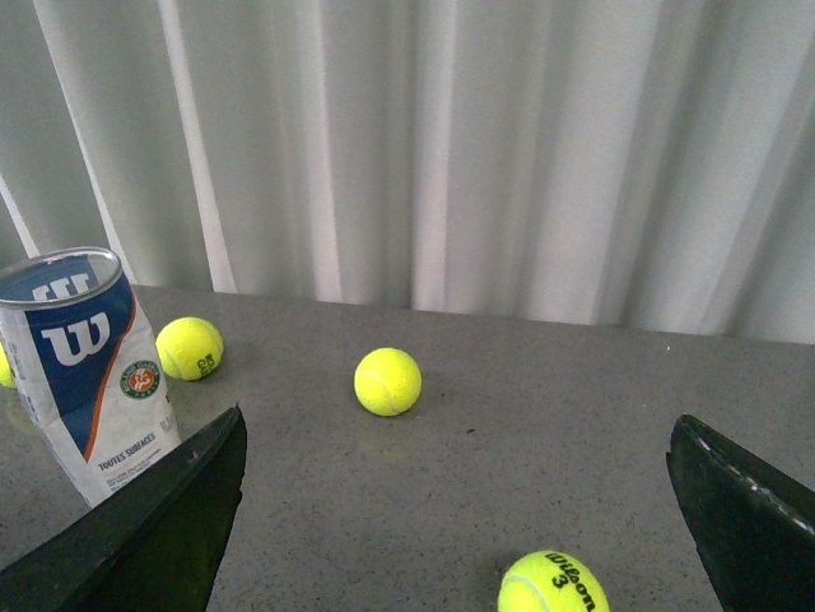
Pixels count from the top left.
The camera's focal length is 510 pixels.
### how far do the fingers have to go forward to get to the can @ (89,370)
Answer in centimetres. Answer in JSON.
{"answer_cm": 16.8}

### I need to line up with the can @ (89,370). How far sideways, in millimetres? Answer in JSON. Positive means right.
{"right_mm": -200}

